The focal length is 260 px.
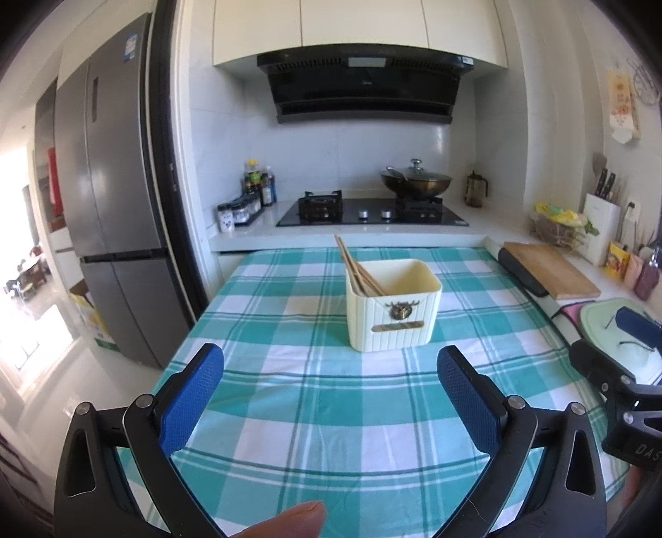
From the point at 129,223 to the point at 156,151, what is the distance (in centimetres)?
35.5

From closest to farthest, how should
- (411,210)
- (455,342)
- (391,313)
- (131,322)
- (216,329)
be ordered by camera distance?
(391,313) < (455,342) < (216,329) < (411,210) < (131,322)

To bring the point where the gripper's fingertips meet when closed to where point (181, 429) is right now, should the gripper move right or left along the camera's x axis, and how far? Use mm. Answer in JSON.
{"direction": "left", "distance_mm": 52}

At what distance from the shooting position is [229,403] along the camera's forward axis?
362 mm

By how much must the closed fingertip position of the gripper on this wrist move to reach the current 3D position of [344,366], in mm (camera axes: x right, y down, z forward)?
(28, 129, 304)

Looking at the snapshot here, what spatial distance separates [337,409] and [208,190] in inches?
34.53

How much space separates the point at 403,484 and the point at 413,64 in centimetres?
131.0

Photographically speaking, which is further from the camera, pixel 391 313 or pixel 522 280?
pixel 522 280

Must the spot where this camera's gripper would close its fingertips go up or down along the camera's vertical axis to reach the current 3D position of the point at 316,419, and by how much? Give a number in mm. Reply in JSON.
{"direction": "down", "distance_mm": 184}

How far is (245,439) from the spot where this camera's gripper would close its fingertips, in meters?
0.299

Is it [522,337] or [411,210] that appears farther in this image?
[411,210]

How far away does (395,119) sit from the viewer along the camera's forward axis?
1.130 m

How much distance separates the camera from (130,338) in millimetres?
1173

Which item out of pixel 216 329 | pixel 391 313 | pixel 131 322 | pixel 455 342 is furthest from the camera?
pixel 131 322

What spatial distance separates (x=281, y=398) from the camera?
1.231ft

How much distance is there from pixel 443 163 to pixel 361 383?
1.274 m

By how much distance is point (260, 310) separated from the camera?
23.29 inches

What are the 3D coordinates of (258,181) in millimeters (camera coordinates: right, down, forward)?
(-355, -467, 1204)

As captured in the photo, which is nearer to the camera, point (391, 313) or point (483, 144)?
point (391, 313)

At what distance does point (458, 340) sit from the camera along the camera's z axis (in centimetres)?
46.0

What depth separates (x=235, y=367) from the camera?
435 millimetres

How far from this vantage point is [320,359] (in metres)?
0.451

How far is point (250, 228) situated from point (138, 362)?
1.272 meters

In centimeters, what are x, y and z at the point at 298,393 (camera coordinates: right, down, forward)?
(-5.0, 19.5, 38.6)

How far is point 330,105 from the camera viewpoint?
1.041 m

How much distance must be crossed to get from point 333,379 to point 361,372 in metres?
0.051

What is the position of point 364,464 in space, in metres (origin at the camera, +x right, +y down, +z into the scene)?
(0.048, 0.254, 0.270)
